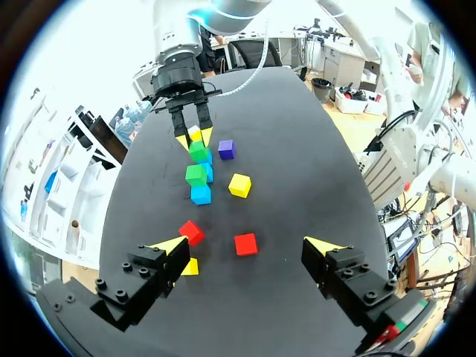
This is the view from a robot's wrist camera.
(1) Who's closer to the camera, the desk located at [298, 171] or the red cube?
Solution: the red cube
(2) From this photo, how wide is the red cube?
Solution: approx. 3.2 centimeters
